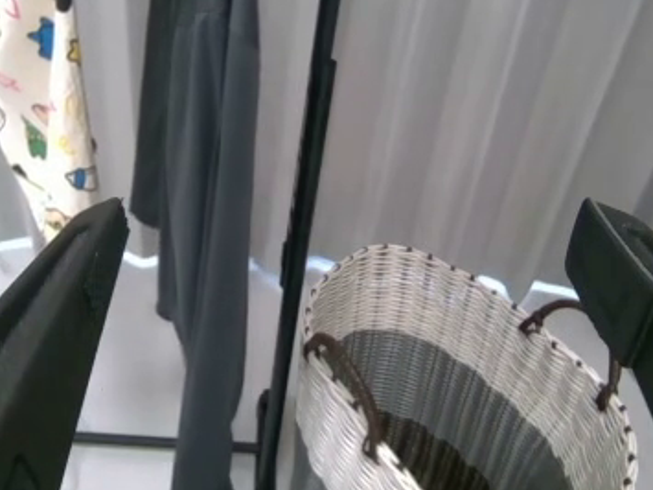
[request] Estimate how far point 133,382 lies from point 344,417 in the physical scene.
(1) 144 mm
(2) 1500 mm
(3) 315 mm
(4) 688 mm
[reply] 4
[request] Who's farther from the camera here, point 28,118 or point 449,142?
(1) point 28,118
(2) point 449,142
[reply] 2
[request] Determine whether point 344,417 is positioned farther from the camera than point 148,312.
(1) No
(2) Yes
[reply] 1
[request] Given point 133,382 and point 409,417, return the one closer to the camera.
(1) point 409,417
(2) point 133,382
[reply] 1
[request] What depth would a depth sensor at the camera report for point 389,74?
(1) 1269 mm
(2) 383 mm
(3) 697 mm
[reply] 1
